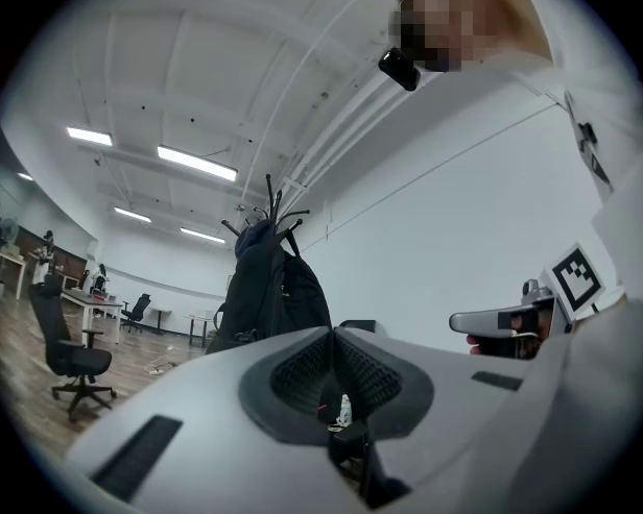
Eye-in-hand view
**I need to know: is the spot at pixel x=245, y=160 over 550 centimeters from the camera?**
no

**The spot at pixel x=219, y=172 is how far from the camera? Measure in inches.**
Roughly 68.7 inches.

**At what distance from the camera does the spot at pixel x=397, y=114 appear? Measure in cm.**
Approximately 131.6 centimeters.

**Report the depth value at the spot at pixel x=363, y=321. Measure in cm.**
Estimated at 114.9 centimeters.

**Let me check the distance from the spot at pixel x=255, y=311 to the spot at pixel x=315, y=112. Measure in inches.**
~101.6 inches

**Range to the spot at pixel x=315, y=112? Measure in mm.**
Close to 1740 millimeters.

